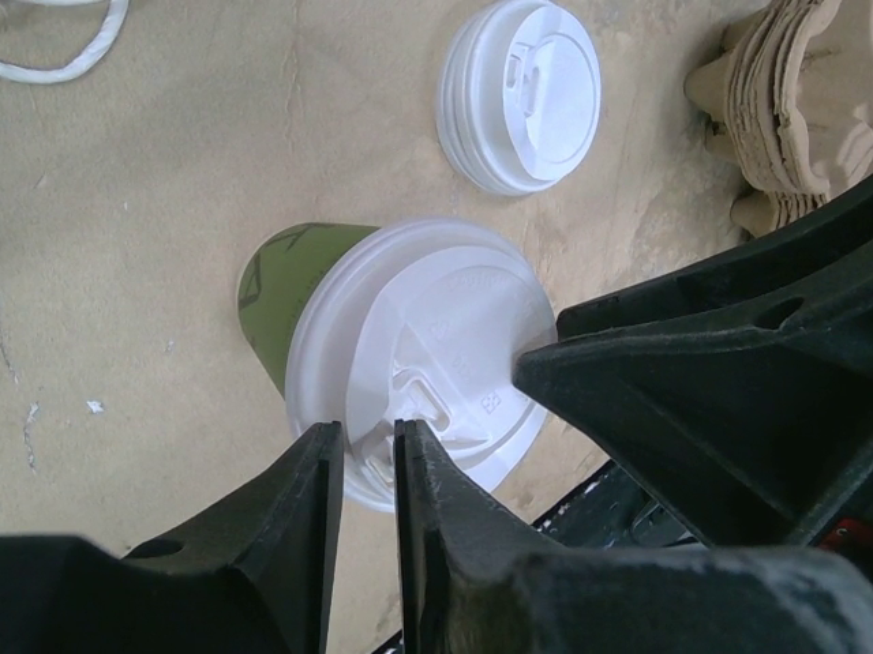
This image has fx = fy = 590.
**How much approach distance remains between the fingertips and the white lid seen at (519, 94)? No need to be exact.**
17 cm

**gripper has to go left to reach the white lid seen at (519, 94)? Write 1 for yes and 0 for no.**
0

